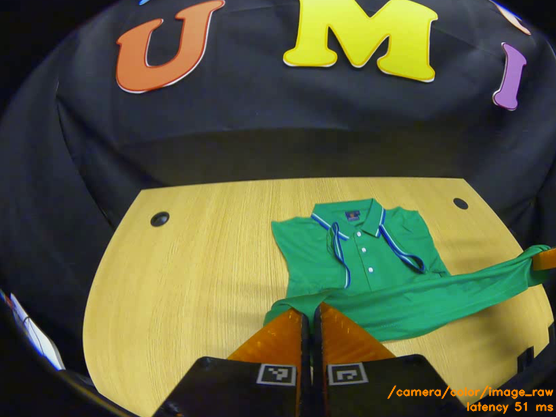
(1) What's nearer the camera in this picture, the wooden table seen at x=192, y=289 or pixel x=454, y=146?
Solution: the wooden table seen at x=192, y=289
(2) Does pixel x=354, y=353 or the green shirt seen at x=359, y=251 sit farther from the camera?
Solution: the green shirt seen at x=359, y=251
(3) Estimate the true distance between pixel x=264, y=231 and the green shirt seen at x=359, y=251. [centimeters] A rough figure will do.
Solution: about 20 centimeters
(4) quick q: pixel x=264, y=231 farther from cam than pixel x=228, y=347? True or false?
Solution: true
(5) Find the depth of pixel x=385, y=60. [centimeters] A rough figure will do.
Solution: about 32 centimeters
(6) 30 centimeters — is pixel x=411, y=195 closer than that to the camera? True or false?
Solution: false
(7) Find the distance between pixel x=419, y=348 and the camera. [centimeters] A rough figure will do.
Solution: about 21 centimeters
